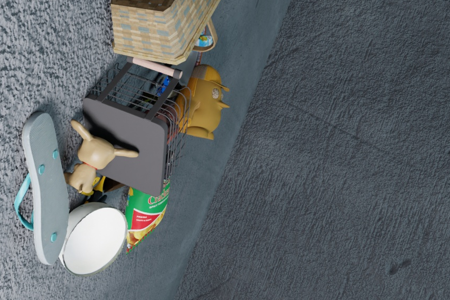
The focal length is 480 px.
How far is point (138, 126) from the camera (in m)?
0.87
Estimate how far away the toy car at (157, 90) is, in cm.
118.3
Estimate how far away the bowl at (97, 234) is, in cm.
97.1
